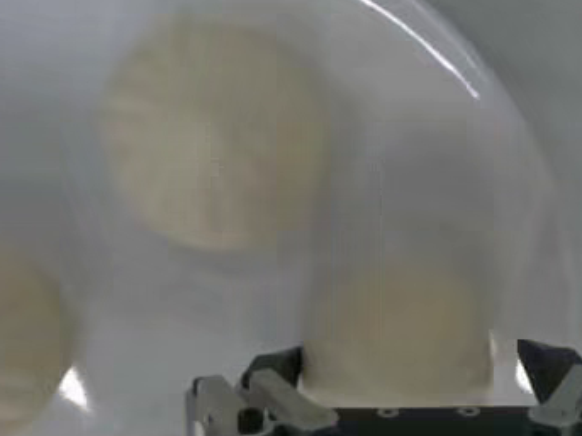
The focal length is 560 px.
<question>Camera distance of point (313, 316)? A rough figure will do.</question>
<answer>24 centimeters from the camera.</answer>
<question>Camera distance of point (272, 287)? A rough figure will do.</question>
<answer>23 centimeters from the camera.</answer>
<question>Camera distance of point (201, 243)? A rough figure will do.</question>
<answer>23 centimeters from the camera.</answer>
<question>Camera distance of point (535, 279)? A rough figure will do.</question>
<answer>23 centimeters from the camera.</answer>
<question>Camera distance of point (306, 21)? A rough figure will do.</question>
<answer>22 centimeters from the camera.</answer>
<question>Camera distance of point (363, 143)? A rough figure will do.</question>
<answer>23 centimeters from the camera.</answer>
